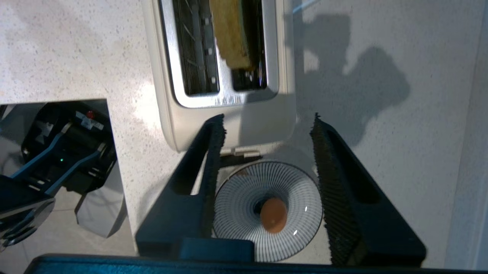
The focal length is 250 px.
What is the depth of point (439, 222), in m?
0.47
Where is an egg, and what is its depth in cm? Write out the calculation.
Position in the image: (273, 215)
Edges: (273, 197), (273, 233)
Size in pixels = 233 - 197 = 36 px
Physical size: about 5.4 cm
Distance from the camera = focal length * physical size / size in pixels = 250 * 5.4 / 36 = 37.5 cm
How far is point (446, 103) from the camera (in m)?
0.42
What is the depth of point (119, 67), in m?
0.36
